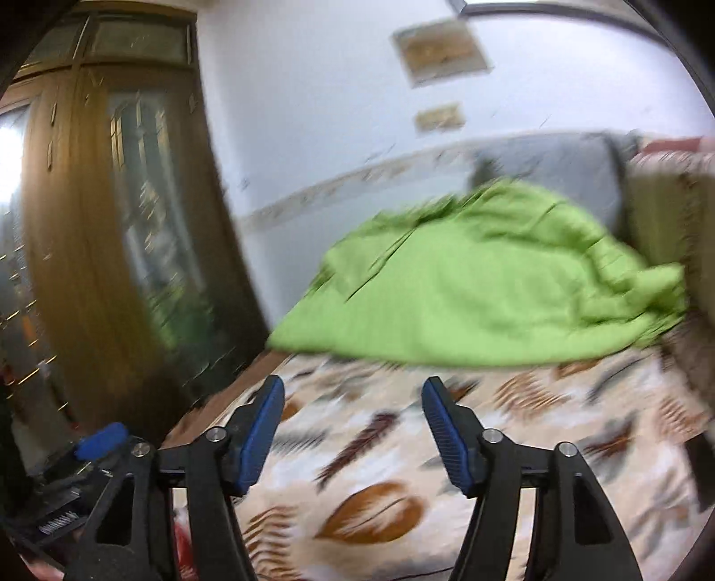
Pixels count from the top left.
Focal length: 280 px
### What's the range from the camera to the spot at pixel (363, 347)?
About 75.5 cm.

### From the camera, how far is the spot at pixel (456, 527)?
About 26.6 cm.

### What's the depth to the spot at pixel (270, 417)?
About 9.4 cm.

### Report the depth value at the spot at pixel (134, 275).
About 79.4 cm.

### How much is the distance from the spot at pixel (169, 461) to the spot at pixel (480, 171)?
About 99.8 cm.

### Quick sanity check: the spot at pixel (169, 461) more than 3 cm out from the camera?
Yes.

